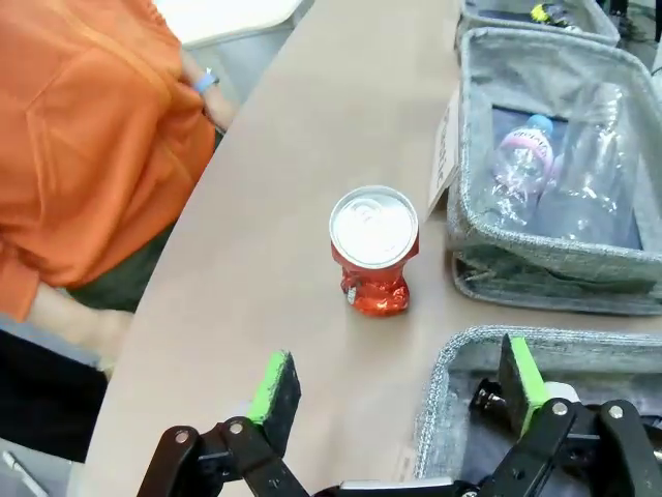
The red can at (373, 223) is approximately 5.1 cm in width.
